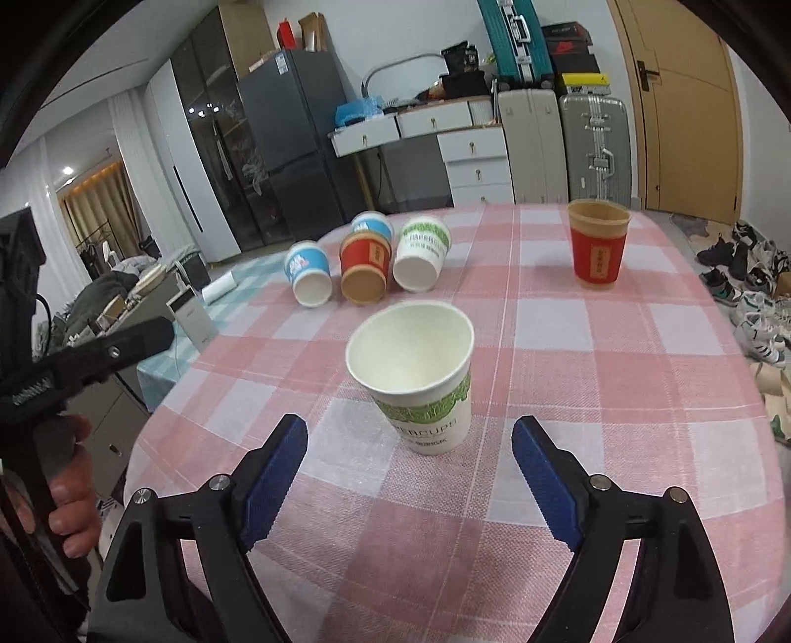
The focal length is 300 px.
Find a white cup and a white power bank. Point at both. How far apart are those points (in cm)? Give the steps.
White cup: at (424, 244), depth ≈ 34.3 cm
White power bank: at (185, 306), depth ≈ 53.4 cm
Offset across the image ≈ 50.8 cm
Depth offset = 53.4 - 34.3 = 19.1 cm
Straight-line distance = √(offset across the image² + depth offset²) = √(50.8² + 19.1²) = 54.3 cm
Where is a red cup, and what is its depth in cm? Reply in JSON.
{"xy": [599, 224], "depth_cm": 23.3}
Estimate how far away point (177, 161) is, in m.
1.88
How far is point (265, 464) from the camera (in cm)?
7.7
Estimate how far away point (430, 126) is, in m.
1.30
